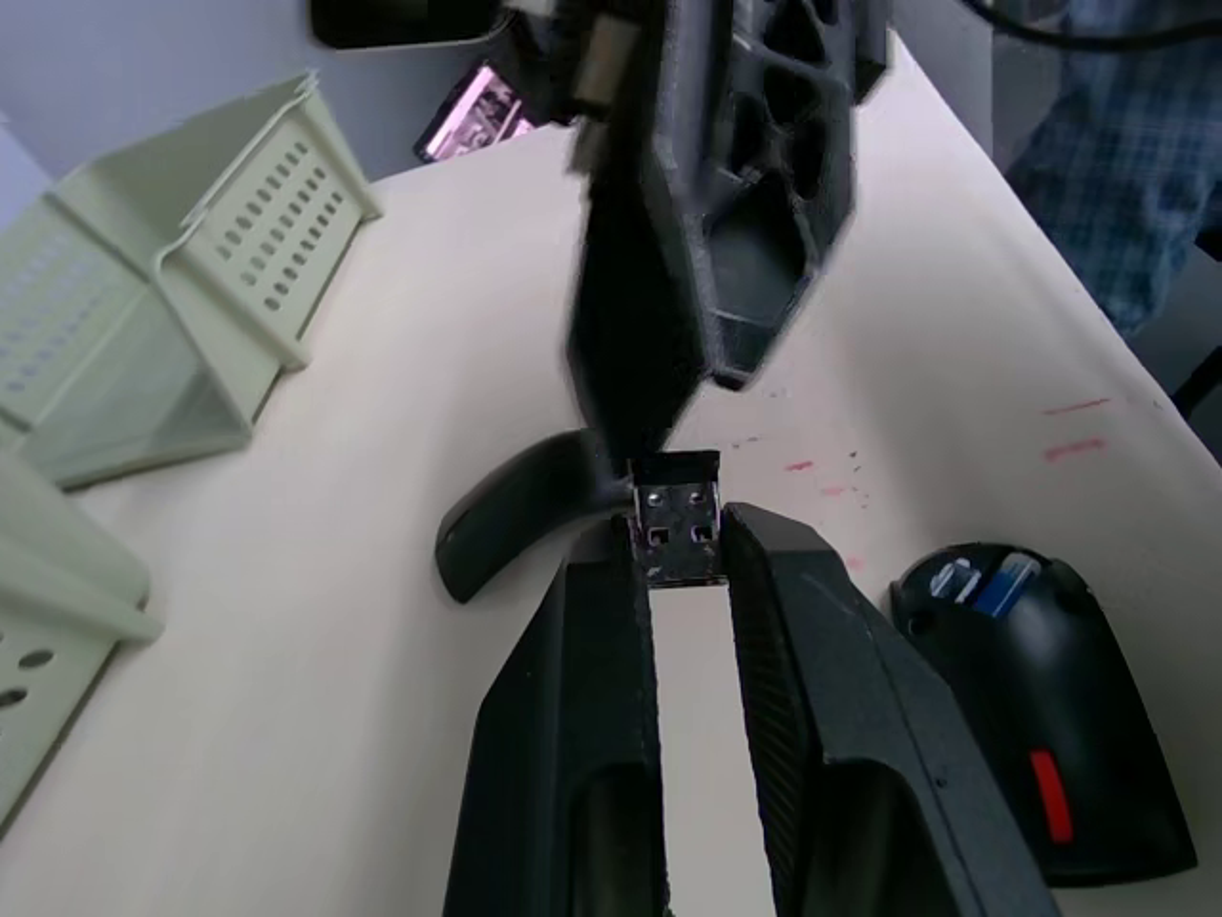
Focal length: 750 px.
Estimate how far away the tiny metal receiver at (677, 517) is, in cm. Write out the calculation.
True size ≈ 1.9 cm
Edges: (675, 453), (681, 586)
Size in the image = sqrt((681 - 675)^2 + (586 - 453)^2) = 133 px
Depth = focal length * true size / size in the image = 750 * 1.9 / 133 = 10.7 cm
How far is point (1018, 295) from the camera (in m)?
0.332
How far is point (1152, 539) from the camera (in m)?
0.241
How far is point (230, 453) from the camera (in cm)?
47.8
